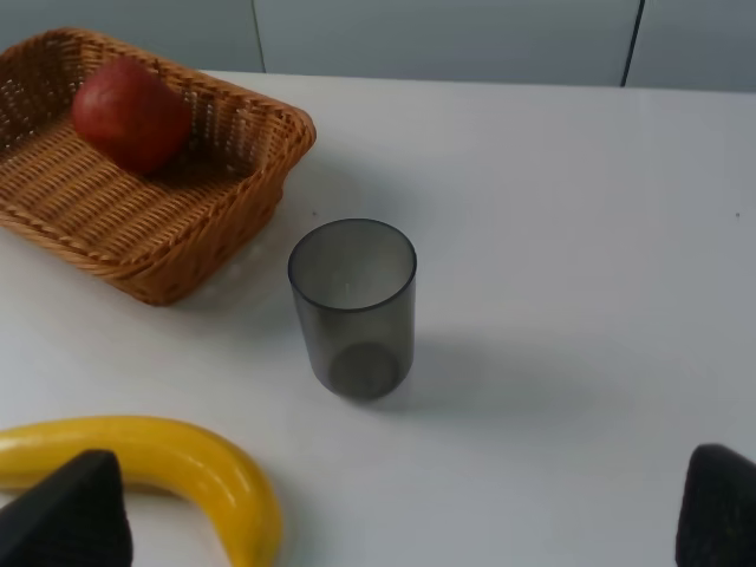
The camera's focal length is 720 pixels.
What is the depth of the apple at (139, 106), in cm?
51.8
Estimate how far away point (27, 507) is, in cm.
9.8
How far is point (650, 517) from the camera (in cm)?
38.5
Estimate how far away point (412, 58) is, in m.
0.757
